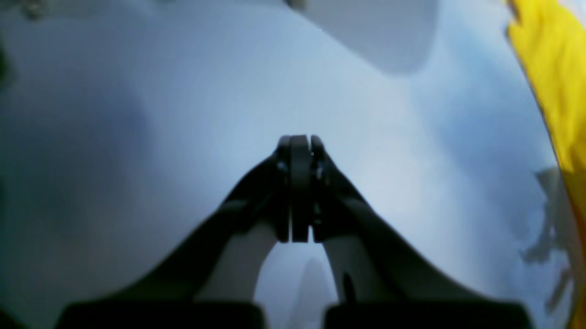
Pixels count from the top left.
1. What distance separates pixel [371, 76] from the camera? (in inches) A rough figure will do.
12 inches
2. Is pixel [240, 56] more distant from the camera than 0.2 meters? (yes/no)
yes
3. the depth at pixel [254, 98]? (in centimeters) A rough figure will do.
28 centimeters
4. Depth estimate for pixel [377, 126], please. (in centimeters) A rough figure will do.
27 centimeters
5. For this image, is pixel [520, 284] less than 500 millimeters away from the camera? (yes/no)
yes
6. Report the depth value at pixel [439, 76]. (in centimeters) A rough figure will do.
29 centimeters
